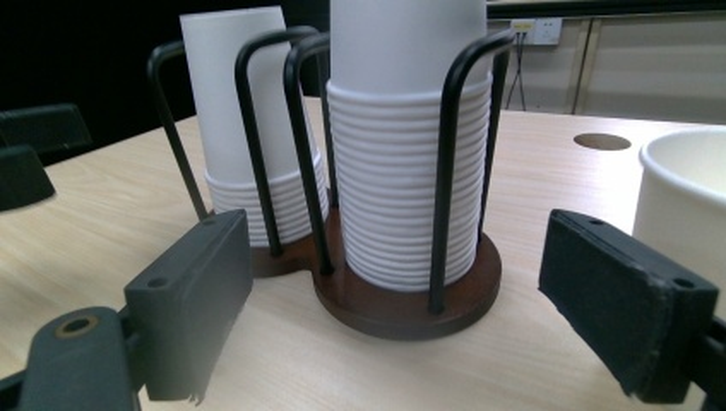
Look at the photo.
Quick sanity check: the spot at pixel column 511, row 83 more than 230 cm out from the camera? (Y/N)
N
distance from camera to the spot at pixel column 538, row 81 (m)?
I'd say 1.445 m.
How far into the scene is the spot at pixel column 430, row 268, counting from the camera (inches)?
The spot at pixel column 430, row 268 sits about 6.5 in away.
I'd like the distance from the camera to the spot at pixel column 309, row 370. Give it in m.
0.167 m from the camera.
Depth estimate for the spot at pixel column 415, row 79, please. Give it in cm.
The spot at pixel column 415, row 79 sits about 13.9 cm away.
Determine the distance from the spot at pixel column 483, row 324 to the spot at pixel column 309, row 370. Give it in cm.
roughly 8.6 cm
